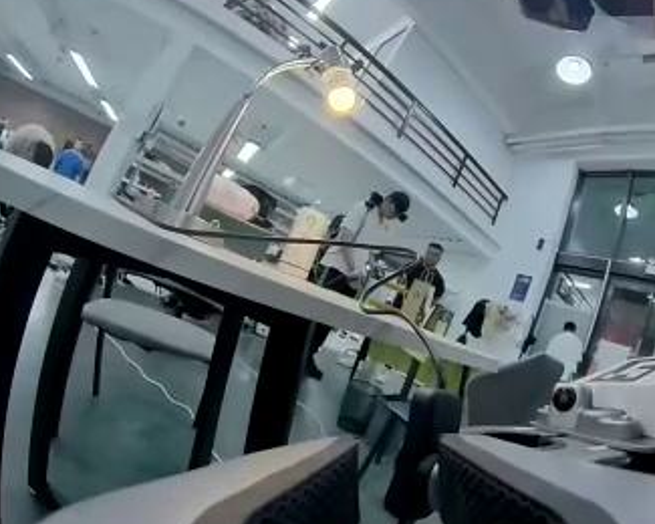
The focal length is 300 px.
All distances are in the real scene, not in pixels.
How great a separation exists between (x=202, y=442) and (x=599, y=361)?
15.381 ft

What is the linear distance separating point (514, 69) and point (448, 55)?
140.7cm

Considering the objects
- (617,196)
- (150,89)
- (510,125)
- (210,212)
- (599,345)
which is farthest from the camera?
(510,125)

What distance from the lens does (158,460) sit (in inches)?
34.01

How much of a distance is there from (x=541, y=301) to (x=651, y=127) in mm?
3237

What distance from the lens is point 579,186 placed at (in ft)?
13.568

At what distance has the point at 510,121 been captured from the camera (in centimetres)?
487.0

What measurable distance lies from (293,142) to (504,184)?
3.949 m

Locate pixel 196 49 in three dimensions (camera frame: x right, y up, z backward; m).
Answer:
(-1.351, 2.059, -2.707)

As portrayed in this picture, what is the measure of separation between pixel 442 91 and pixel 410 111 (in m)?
0.913

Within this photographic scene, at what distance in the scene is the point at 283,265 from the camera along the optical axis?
2.540 ft

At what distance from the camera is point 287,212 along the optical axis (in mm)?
3804

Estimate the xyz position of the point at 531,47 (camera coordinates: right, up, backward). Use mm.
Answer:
(3062, 3641, -3740)

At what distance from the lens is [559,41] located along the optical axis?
130.97 inches

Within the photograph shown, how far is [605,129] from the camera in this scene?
11.001 ft

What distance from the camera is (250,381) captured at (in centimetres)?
188.6

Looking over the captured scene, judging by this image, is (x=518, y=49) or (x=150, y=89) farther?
(x=518, y=49)

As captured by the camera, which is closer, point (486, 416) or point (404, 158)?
point (486, 416)

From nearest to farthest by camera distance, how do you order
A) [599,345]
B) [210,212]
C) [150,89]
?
[210,212] < [150,89] < [599,345]

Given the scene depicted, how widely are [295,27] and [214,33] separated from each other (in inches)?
39.94

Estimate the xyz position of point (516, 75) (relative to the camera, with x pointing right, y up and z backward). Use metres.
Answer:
(3.183, 3.480, -4.378)

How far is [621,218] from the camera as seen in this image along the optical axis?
10.976 feet

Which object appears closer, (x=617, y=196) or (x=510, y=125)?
(x=617, y=196)
